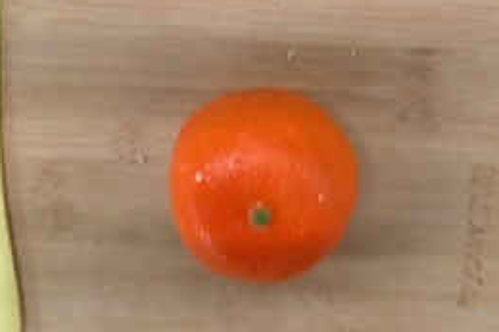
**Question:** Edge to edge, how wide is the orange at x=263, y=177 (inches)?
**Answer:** About 2.8 inches.

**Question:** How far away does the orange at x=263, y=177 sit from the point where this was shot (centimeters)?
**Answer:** I'd say 26.9 centimeters.

